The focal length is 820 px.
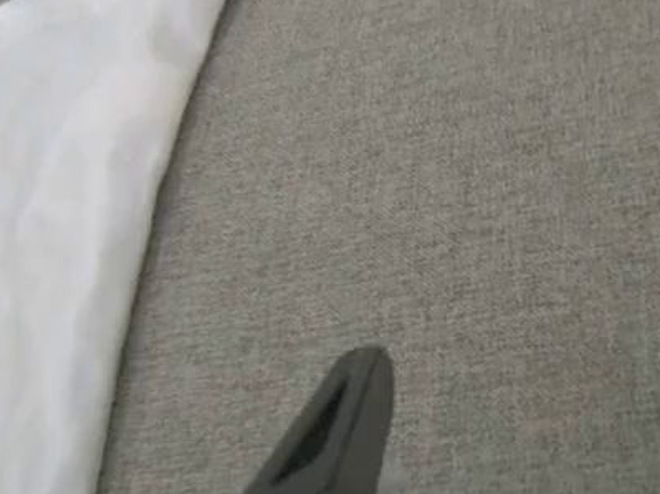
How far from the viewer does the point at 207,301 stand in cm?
18.2

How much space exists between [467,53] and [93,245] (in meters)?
0.094

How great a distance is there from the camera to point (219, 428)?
6.40 inches

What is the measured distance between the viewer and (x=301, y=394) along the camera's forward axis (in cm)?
15.7

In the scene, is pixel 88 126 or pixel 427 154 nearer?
pixel 427 154

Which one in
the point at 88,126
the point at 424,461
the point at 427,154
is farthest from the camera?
the point at 88,126

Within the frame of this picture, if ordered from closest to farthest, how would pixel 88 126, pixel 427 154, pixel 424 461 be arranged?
pixel 424 461
pixel 427 154
pixel 88 126

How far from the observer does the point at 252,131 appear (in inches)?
8.11

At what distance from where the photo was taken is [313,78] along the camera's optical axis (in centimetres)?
20.6

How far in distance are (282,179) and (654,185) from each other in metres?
0.084

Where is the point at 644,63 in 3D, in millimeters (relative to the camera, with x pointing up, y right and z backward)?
(38, 63, -159)

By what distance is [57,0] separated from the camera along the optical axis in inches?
11.34

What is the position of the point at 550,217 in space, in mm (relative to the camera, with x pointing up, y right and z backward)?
(6, 41, -150)

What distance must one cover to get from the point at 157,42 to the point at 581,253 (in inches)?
5.39

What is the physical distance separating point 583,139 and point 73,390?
0.373 ft

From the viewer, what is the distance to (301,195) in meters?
0.185

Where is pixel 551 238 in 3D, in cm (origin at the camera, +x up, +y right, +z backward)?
(0.2, 4.0, -14.8)

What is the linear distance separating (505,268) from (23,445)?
10.2 centimetres

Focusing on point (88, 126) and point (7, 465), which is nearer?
point (7, 465)

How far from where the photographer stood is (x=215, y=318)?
0.178 meters

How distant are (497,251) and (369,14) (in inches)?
3.42

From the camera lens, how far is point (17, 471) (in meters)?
0.177
